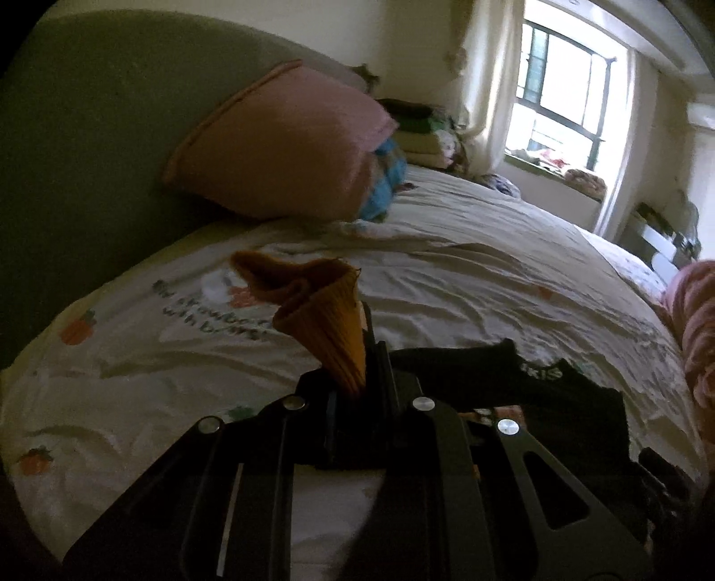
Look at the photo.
How far off is the surface at (519,396) from whoever took this picture?
(1) 30.0 centimetres (2) 56.5 centimetres
=> 1
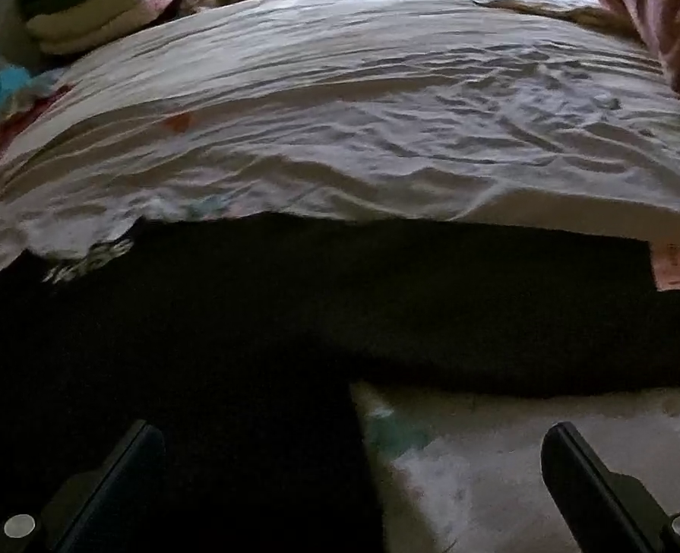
How far off is the surface at (520,2) from whoever took this picture?
(1) 82.1 centimetres (2) 140.5 centimetres (3) 240.7 centimetres
=> 1
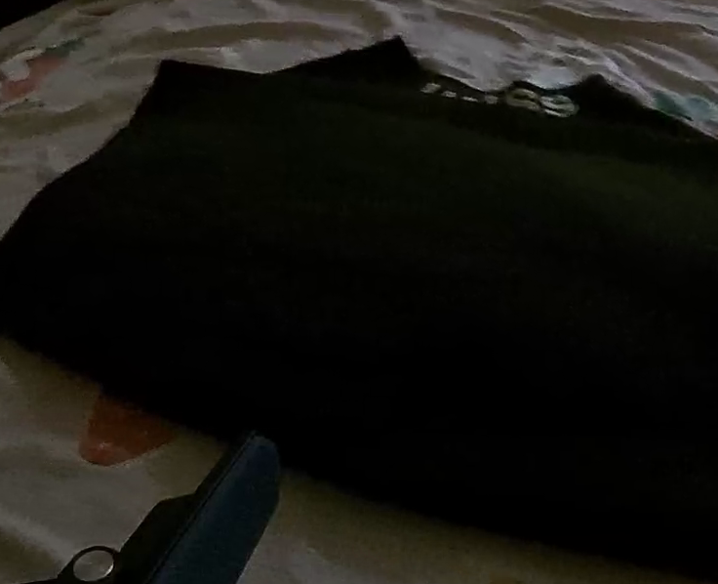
How far off is the surface at (597,229) from whoever took this picture?
(1) 33.8 centimetres (2) 16.0 centimetres (3) 23.2 centimetres (4) 49.2 centimetres
=> 3
